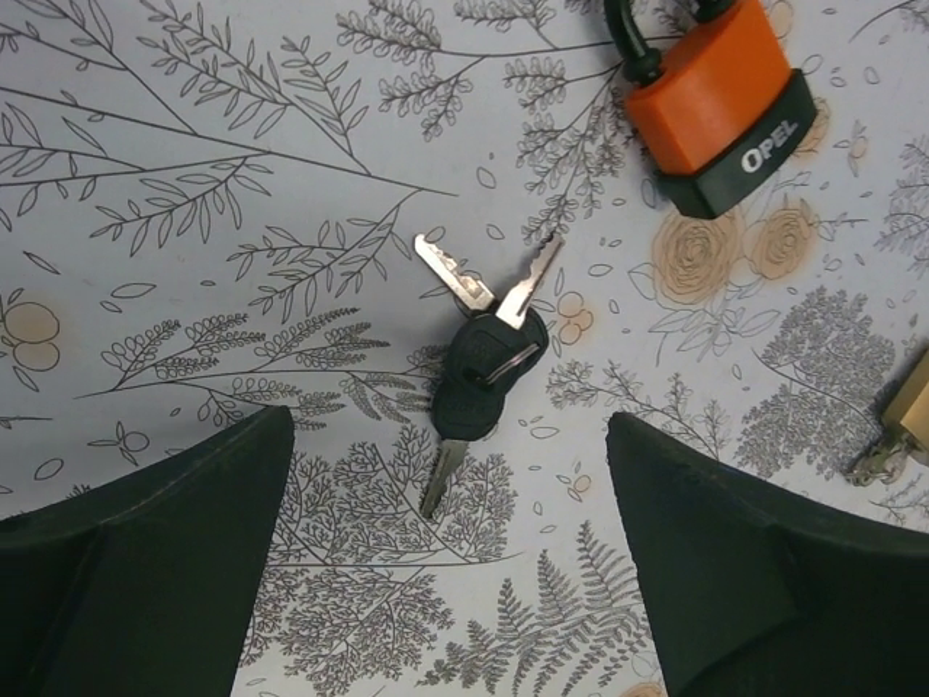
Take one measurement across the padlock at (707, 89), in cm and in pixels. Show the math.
Real size ≈ 4.4 cm
Opposite edges: (632, 121), (785, 57)
Size in the image = √((785 - 632)² + (121 - 57)²) = 166 px
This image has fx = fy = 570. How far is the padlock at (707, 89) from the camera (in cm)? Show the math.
Distance = focal length × real size / size in the image = 570 × 4.4 / 166 = 15.1 cm
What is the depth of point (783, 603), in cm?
7.0
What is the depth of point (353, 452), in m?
0.169
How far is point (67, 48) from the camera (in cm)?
11.1
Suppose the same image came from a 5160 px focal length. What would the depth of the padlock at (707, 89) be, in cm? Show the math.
Distance = focal length × real size / size in the image = 5160 × 4.4 / 166 = 136.8 cm
